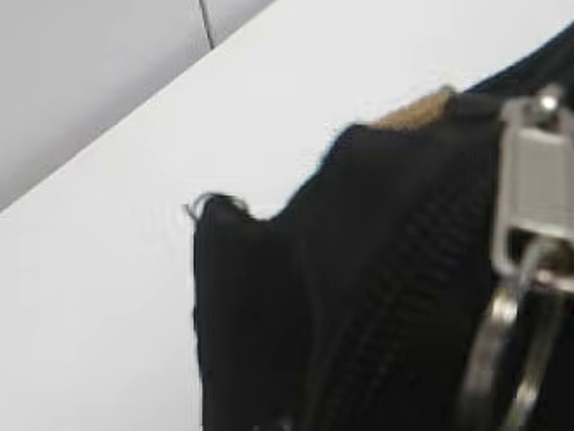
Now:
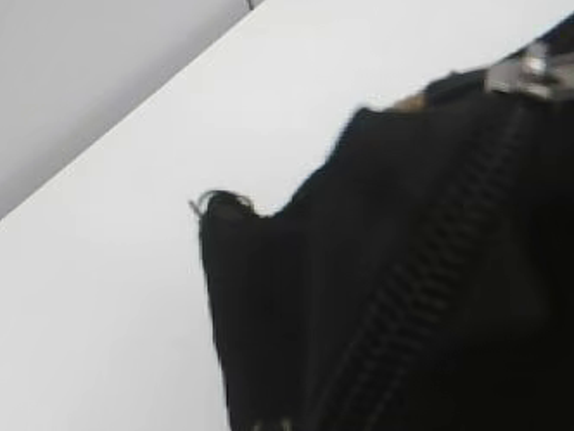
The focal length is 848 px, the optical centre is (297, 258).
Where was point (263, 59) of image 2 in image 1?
[225, 95]
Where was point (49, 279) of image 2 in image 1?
[2, 311]
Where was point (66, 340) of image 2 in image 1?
[21, 374]
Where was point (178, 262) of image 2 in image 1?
[142, 294]
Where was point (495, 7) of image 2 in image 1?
[454, 52]
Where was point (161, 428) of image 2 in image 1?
out of view
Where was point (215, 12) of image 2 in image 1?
[176, 47]
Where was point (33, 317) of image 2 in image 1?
out of view
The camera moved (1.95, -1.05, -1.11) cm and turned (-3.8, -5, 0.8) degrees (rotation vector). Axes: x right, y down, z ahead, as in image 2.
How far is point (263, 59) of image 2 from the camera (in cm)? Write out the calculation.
Match in image 1: (225, 95)
Lens distortion: small
With the camera's turn undone = (225, 95) rotated by (3.8, 5, -0.8) degrees = (296, 37)
Parallax in x = 296 - 263 = 33 px
Pixels from centre = 296 - 297 = -1 px
Depth = (focal length × move right - pixels from centre × move ahead) / parallax = (848 × 1.95 - (-1) × (-1.11)) / 33 = (1653.6 - 1.11) / 33 = 1652.49 / 33 = 50.1 cm
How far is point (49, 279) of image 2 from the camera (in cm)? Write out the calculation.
Match in image 1: (2, 311)
Lens distortion: small
With the camera's turn undone = (2, 311) rotated by (3.8, 5, -0.8) degrees = (84, 258)
Parallax in x = 84 - 49 = 35 px
Pixels from centre = 84 - 297 = -213 px
Depth = (focal length × move right - pixels from centre × move ahead) / parallax = (848 × 1.95 - (-213) × (-1.11)) / 35 = (1653.6 - 236.43) / 35 = 1417.17 / 35 = 40.5 cm
